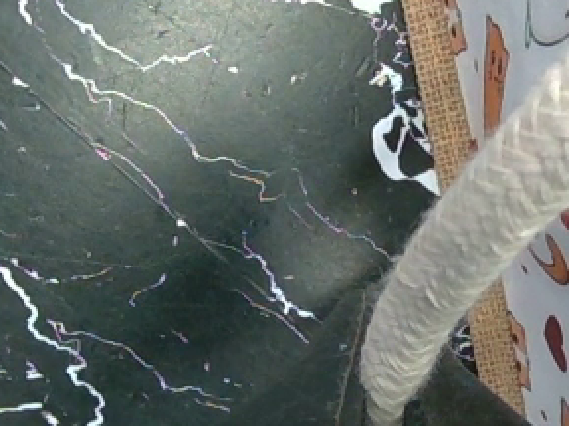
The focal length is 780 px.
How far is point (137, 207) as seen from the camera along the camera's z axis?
234mm

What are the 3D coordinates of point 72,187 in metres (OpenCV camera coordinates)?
(-0.060, -0.007, 0.232)

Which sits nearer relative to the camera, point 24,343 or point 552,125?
point 552,125

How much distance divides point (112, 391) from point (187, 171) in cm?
6.9

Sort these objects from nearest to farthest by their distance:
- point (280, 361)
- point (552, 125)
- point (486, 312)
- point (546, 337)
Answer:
point (552, 125), point (546, 337), point (486, 312), point (280, 361)

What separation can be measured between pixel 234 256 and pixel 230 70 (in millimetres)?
55

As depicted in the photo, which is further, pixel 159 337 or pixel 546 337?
pixel 159 337

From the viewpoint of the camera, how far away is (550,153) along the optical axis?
0.217 ft

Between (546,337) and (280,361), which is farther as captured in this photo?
(280,361)

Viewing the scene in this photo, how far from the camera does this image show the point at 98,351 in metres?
0.24

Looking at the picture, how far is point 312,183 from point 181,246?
0.04m

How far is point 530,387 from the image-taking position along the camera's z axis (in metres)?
0.21

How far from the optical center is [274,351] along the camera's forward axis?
9.56 inches

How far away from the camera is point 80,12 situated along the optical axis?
0.744 ft

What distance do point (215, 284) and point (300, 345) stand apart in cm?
3.3

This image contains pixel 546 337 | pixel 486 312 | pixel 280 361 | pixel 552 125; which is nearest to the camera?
pixel 552 125

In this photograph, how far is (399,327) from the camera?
0.09 metres

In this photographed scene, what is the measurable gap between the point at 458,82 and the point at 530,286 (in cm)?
7.4

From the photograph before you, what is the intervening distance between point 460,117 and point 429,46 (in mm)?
23

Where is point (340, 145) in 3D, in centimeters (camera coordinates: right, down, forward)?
(1.7, -2.0, 23.7)

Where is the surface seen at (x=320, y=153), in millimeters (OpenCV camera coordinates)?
(11, -18, 237)

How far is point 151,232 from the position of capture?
235 millimetres

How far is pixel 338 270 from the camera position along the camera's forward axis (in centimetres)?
24.2
